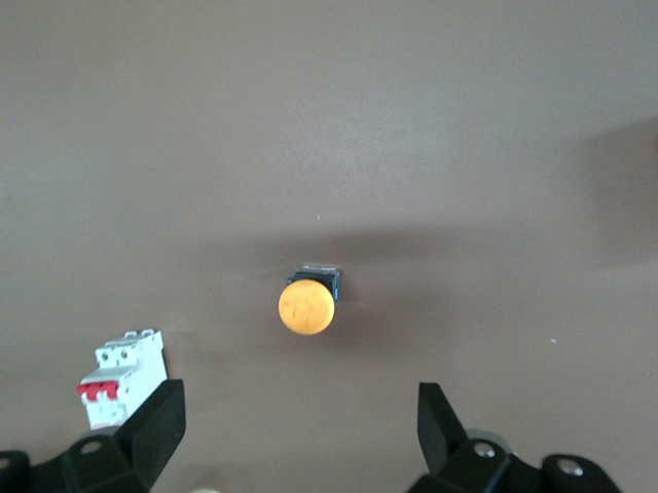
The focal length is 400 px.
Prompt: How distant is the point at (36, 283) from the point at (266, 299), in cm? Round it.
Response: 22

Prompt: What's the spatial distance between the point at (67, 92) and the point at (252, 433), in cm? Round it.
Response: 35

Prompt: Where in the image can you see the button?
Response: (305, 306)

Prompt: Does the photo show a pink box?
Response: No

